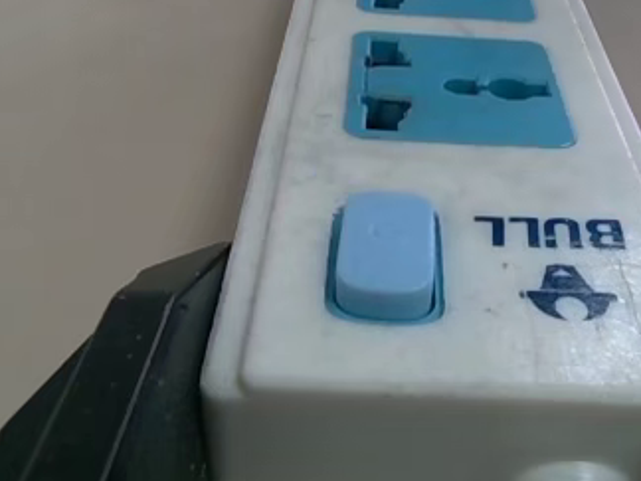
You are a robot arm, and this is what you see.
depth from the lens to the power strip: 8 centimetres
